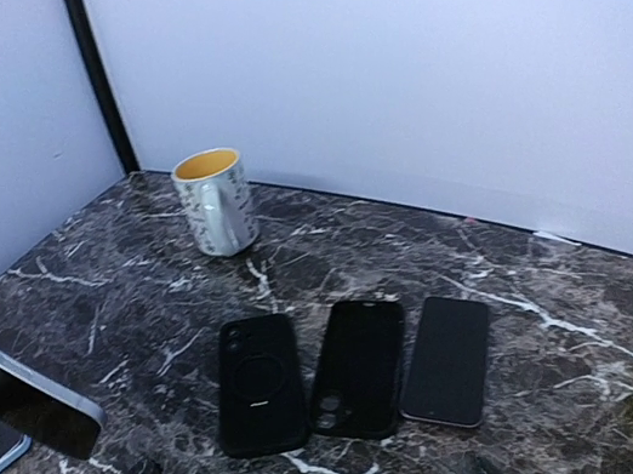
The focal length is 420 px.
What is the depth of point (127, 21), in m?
0.621
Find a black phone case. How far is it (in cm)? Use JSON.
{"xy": [263, 411], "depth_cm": 34.0}
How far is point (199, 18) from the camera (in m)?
0.555
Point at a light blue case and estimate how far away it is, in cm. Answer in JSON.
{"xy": [23, 445], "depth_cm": 33.4}
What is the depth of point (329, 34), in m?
0.484
